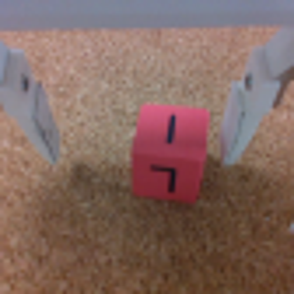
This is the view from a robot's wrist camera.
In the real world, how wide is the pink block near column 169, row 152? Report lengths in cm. 3.1 cm.
